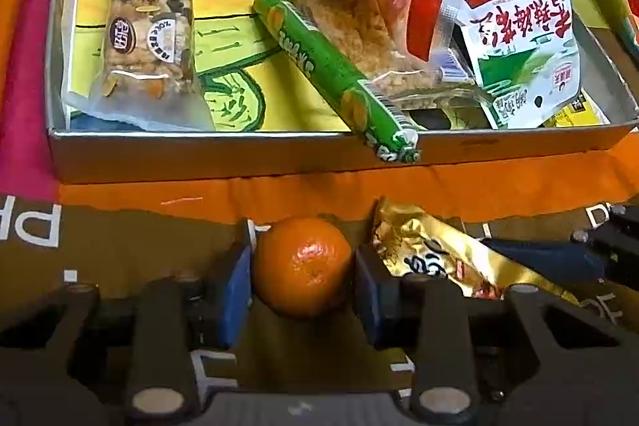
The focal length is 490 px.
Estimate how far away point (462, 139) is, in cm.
21.4
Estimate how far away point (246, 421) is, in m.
0.056
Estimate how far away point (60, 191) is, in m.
0.156
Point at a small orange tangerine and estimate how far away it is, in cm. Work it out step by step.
Pixel: (304, 266)
Edges: (303, 216), (303, 319)
Size in the image = 319 − 216 = 103 px
Physical size ≈ 3.1 cm
Depth = focal length × physical size / size in the image = 490 × 3.1 / 103 = 14.7 cm
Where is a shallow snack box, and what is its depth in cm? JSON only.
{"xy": [232, 155], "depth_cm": 17.6}
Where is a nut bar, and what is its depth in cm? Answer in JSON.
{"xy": [150, 20], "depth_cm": 18.8}
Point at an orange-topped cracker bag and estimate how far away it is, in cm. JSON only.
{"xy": [364, 0], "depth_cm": 23.5}
